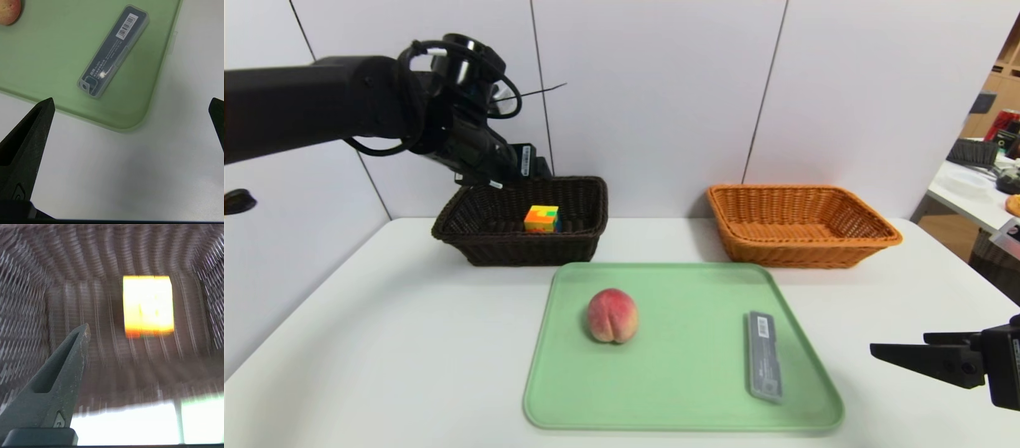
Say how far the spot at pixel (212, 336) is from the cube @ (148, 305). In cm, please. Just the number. 12.0
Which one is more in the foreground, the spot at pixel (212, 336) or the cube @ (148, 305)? cube @ (148, 305)
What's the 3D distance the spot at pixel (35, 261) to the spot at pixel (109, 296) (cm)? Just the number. 10.5
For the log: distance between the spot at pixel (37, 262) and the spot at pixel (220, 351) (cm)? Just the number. 27.7
